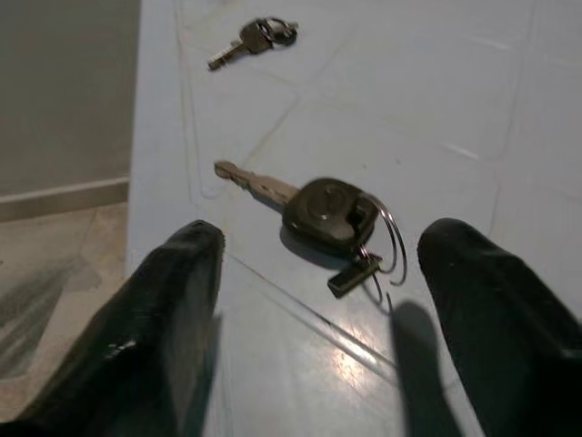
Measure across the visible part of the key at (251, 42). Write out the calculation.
Real size ≈ 1.8 cm
Edges: (246, 25), (255, 53)
Size in pixels = sqrt((255 - 246)^2 + (53 - 25)^2) = 29 px
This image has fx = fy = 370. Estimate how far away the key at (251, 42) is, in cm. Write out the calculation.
Depth = focal length * real size / size in pixels = 370 * 1.8 / 29 = 23.0 cm
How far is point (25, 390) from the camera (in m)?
0.799
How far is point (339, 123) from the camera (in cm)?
18.6
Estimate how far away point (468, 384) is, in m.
0.081
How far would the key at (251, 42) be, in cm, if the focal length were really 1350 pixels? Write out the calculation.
Depth = focal length * real size / size in pixels = 1350 * 1.8 / 29 = 83.8 cm
